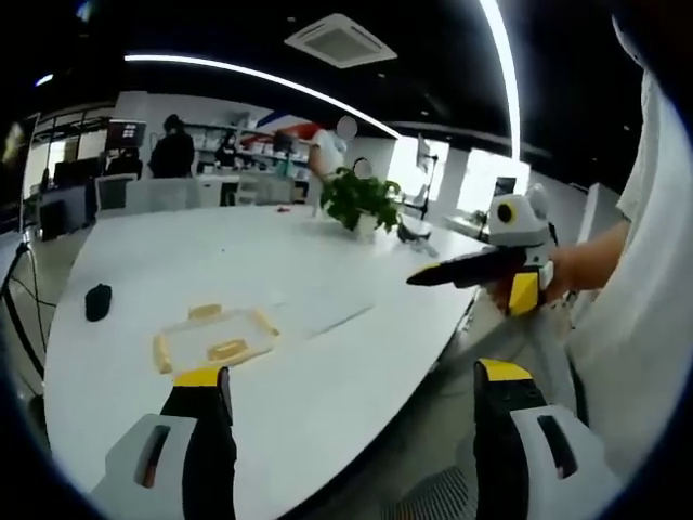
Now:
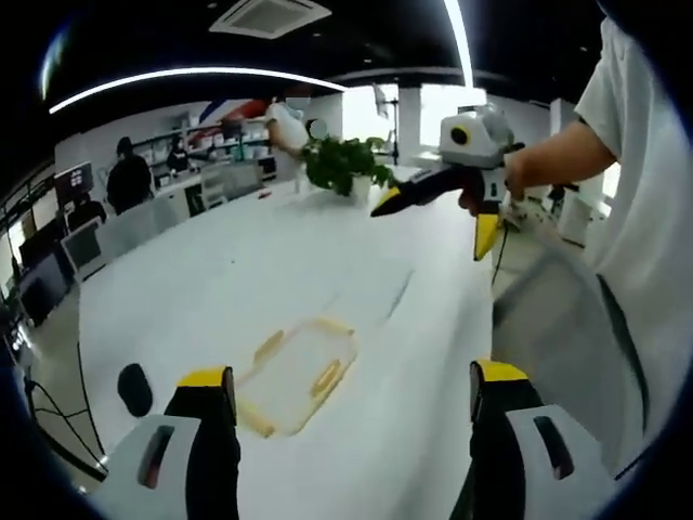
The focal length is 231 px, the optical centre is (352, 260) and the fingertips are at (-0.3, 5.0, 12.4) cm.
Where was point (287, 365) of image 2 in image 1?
[210, 333]
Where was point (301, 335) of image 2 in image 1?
[237, 318]
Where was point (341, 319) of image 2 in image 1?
[273, 319]
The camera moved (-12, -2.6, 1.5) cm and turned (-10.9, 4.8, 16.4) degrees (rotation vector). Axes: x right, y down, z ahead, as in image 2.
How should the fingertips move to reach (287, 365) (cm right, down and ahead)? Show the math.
Match in image 1: (210, 333)
Lens distortion: too large to triangulate
Estimated depth ~ 28.7 cm
Right of the camera ~ -9.0 cm
Down from the camera ~ 14.5 cm
Offset = (right, down, depth) - fingertips = (-9.0, 14.5, 28.7) - (-0.3, 5.0, 12.4) = (-8.7, 9.5, 16.3) cm
Would the fingertips close on that exact spot? no
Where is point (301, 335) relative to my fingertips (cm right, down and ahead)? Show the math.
Match in image 1: (237, 318)
Lens distortion: too large to triangulate
Estimated depth ~ 33.5 cm
Right of the camera ~ -7.8 cm
Down from the camera ~ 11.4 cm
Offset = (right, down, depth) - fingertips = (-7.8, 11.4, 33.5) - (-0.3, 5.0, 12.4) = (-7.5, 6.4, 21.1) cm
Would the fingertips close on that exact spot? no
